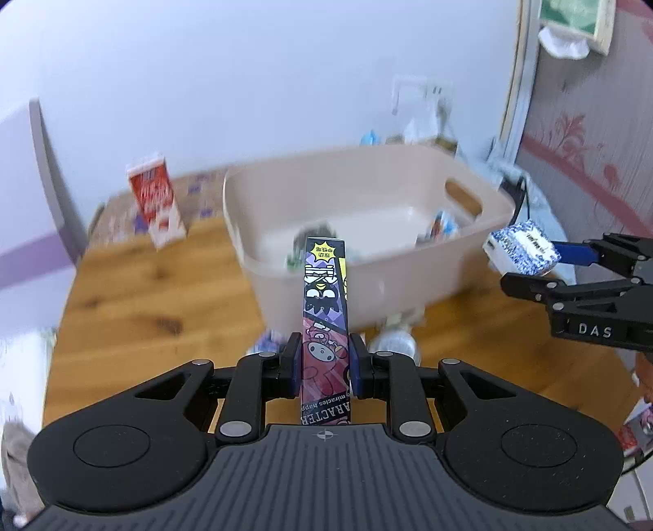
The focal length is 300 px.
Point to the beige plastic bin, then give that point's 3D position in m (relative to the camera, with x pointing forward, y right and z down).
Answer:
(408, 163), at (0.417, 0.122, -0.153)

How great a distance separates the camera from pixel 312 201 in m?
0.408

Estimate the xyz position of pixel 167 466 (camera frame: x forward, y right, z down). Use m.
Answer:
(0.044, -0.031, 0.039)

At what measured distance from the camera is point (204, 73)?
463 millimetres

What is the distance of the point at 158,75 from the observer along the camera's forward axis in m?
0.430

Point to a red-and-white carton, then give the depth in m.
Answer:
(155, 204), 0.372 m

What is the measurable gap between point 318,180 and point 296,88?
0.297 meters

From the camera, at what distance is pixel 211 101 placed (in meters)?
0.508

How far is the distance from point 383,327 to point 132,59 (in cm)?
63.1

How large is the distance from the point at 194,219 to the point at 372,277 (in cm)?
35.1

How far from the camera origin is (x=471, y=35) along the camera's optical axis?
52.1cm

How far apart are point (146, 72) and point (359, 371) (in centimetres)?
62.5

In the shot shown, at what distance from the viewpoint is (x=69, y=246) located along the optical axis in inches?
19.52

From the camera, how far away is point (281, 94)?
0.543m

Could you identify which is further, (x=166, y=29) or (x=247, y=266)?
(x=166, y=29)

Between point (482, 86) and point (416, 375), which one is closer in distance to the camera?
point (416, 375)

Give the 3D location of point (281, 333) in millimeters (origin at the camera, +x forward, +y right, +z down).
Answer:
(277, -41, 60)

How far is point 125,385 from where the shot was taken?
0.257 metres

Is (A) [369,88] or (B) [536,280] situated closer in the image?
(B) [536,280]

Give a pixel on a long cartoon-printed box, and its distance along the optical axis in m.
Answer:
[325,323], 0.142 m
